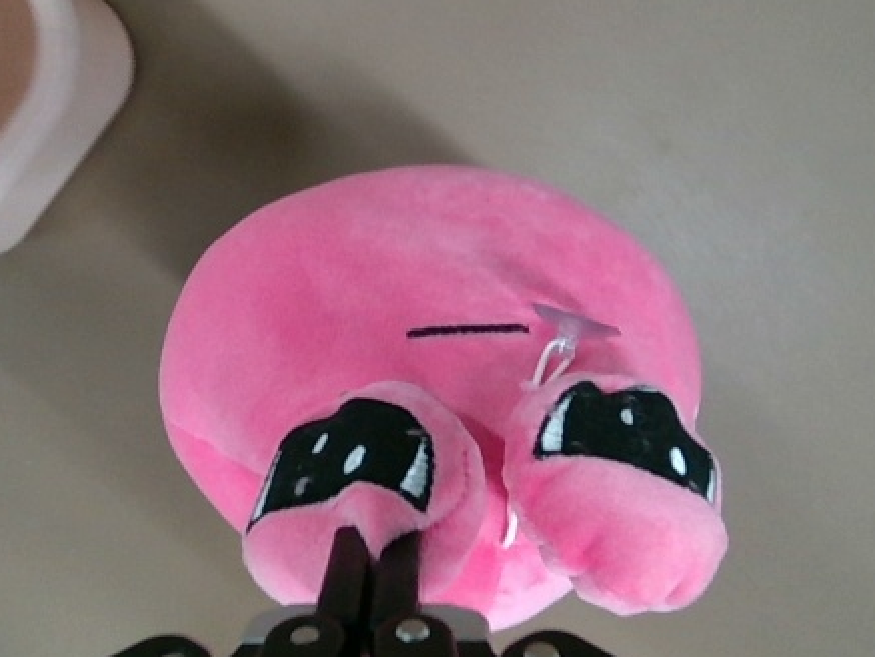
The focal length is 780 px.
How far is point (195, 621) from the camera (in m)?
0.571
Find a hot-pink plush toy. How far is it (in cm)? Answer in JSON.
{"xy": [439, 353], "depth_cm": 19.4}
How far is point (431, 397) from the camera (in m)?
0.179
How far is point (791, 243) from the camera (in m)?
0.488
